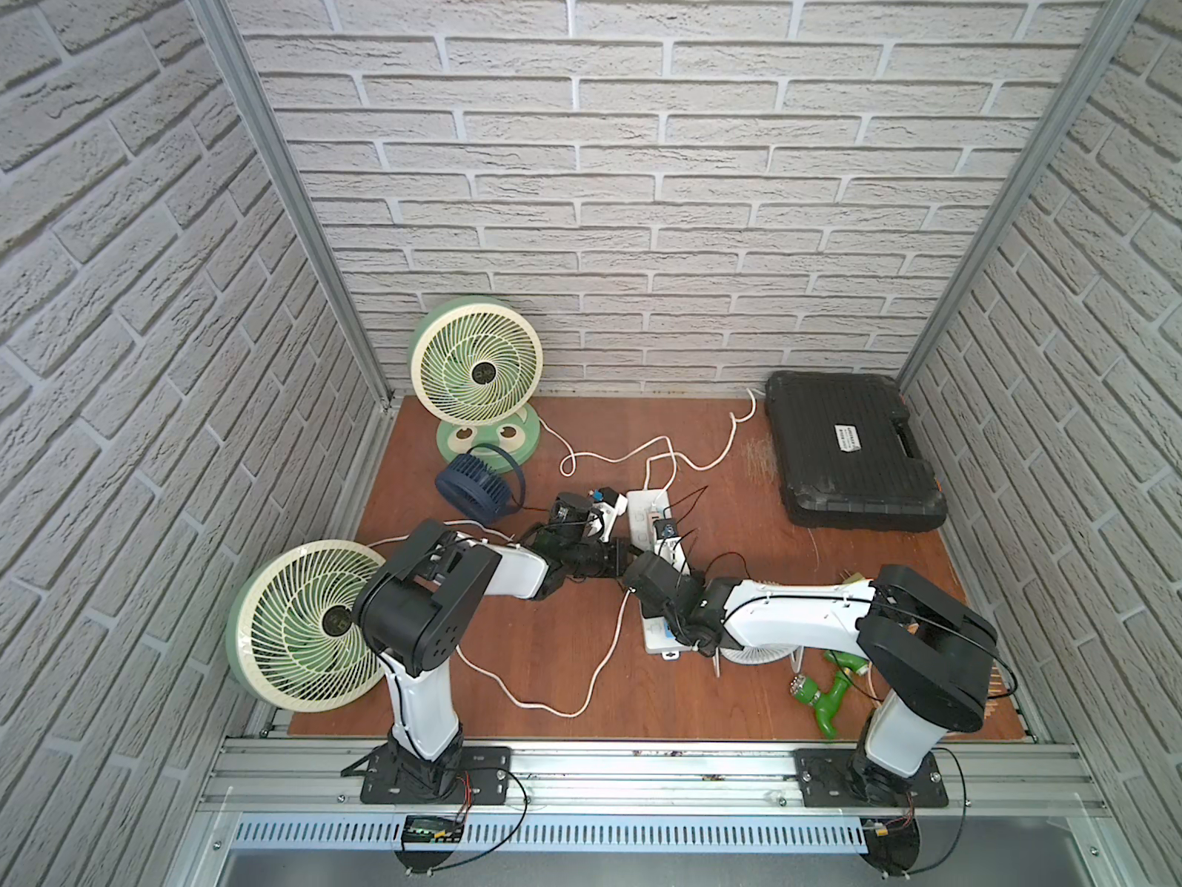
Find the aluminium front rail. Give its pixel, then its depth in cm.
(1073, 780), 78.6 cm
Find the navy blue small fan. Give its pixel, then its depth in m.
(473, 489), 0.923 m
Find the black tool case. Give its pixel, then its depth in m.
(849, 455), 1.043 m
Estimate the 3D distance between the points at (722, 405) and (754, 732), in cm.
67.1
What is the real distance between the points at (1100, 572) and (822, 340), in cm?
62.0
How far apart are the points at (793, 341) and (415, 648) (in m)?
0.97
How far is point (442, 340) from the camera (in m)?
0.88
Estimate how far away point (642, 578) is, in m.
0.69
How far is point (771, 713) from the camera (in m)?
0.81
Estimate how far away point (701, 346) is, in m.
1.17
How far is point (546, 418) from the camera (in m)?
1.18
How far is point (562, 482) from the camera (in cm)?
107.8
